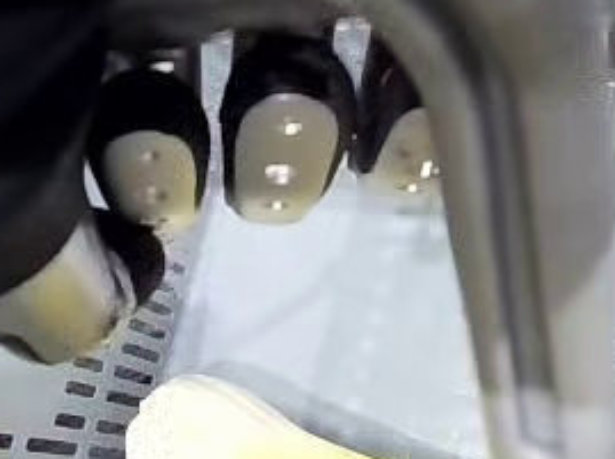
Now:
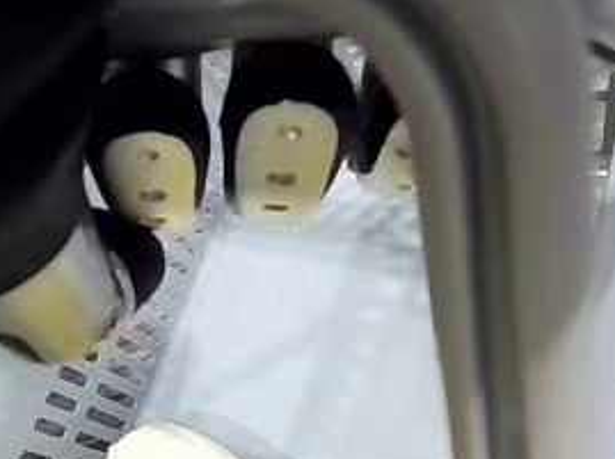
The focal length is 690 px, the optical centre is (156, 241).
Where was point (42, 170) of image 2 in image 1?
on the gripper
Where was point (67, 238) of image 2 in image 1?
on the gripper
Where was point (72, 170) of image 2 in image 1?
on the gripper
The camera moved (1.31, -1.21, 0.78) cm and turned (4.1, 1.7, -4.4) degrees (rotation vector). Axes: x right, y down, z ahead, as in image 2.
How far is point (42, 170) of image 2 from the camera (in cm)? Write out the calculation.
Match in image 1: it moves with the camera, so can't triangulate
Depth ≈ 6.8 cm
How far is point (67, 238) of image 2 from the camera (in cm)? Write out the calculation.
Match in image 1: it moves with the camera, so can't triangulate
Depth ≈ 8.1 cm
